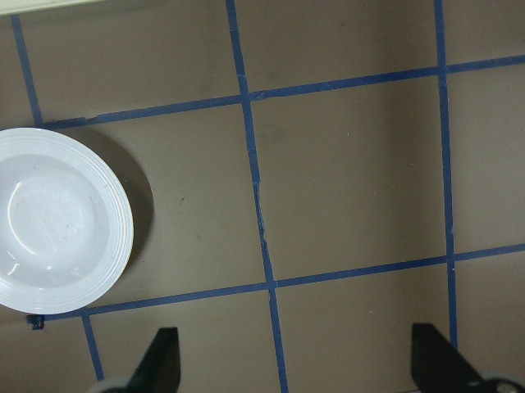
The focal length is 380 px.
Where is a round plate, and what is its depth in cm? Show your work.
Pixel: (66, 220)
Edges: (66, 137), (66, 311)
Size in pixels = 311 - 137 = 174 px
True size: about 21.1 cm
Distance = focal length * true size / size in pixels = 380 * 21.1 / 174 = 46.1 cm
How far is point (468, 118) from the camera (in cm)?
46.9
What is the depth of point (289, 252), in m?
0.491
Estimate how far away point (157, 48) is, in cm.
43.8
